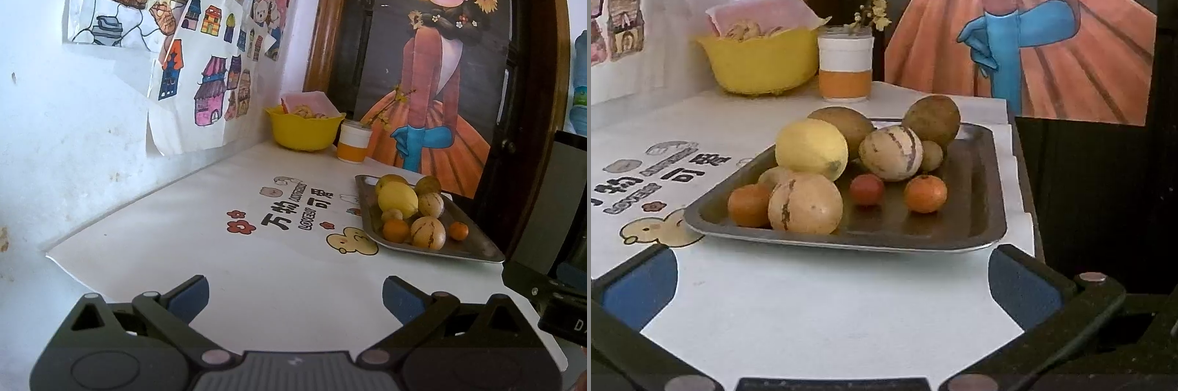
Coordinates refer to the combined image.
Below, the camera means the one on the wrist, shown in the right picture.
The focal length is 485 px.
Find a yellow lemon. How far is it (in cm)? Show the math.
Pixel: (812, 149)
Edges: (777, 137), (848, 155)
Size in pixels = sqrt((848 - 777)^2 + (155 - 137)^2) = 73 px
Actual size ≈ 5.8 cm
Depth = focal length * actual size / size in pixels = 485 * 5.8 / 73 = 38.5 cm
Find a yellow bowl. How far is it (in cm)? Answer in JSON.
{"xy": [756, 65], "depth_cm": 68.5}
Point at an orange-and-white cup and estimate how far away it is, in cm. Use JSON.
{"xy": [845, 65], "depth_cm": 68.3}
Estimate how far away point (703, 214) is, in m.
0.310
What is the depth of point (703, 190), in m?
0.378
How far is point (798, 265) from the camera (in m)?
0.265
